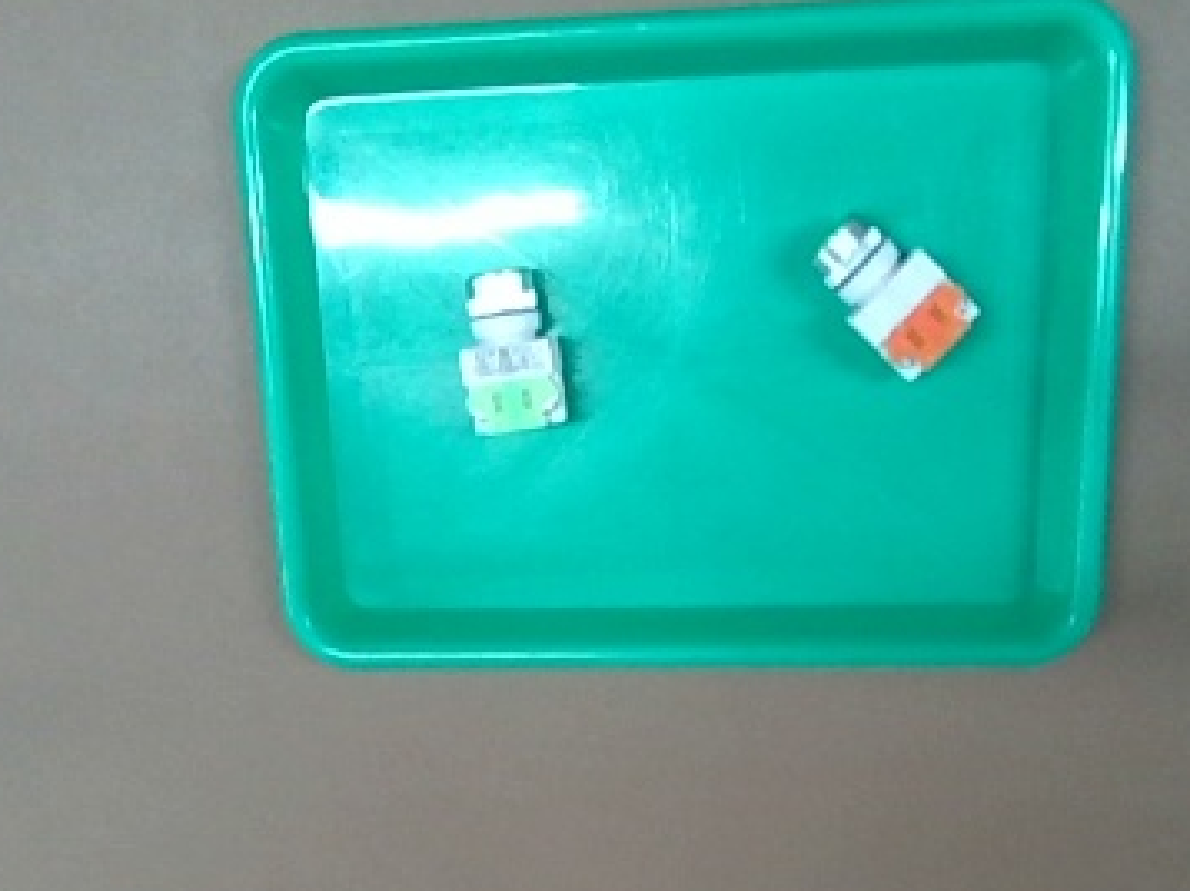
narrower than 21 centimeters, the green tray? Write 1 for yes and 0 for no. 0
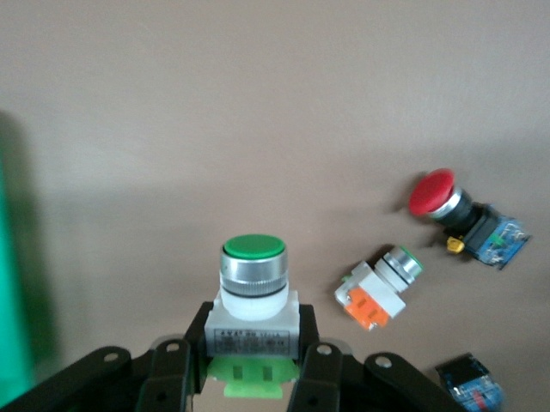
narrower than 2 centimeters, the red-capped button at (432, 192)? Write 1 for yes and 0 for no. 0
